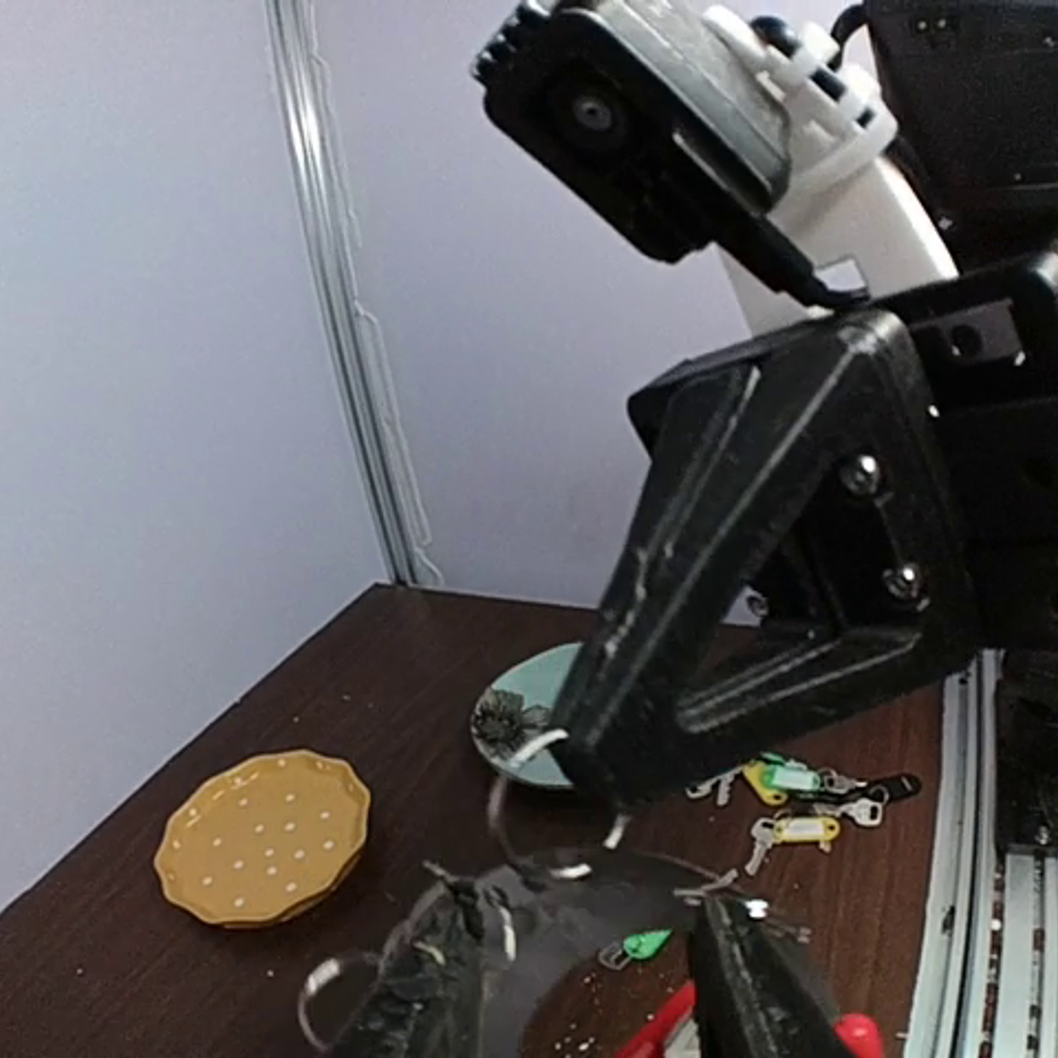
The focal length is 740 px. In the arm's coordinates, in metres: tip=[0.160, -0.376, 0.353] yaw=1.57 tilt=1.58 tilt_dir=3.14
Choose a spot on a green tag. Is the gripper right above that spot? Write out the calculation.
Green tag: pixel (644, 953)
Going straight down, the gripper lands: below the image
Error right in the image ≈ -0.010 m
Error up in the image ≈ 0.220 m
Image right, in the arm's axes = (cos(yaw), sin(yaw)) = (cos(1.57), sin(1.57)) = (0.001, 1.000)
Image up, in the arm's axes = (-sin(yaw), cos(yaw)) = (-1.000, 0.001)
Move = error right × image right + error up × image up = -0.010 × (0.001, 1.000) + 0.220 × (-1.000, 0.001) = (-0.220, -0.010) m
Goal = tip + move = (0.160, -0.376) + (-0.220, -0.010) = (-0.060, -0.386) m
Length of the move = √((-0.220)² + (-0.010)²) = 0.220 m
Lined up (within 0.02 m)? 0.220 ≥ 0.02, so no
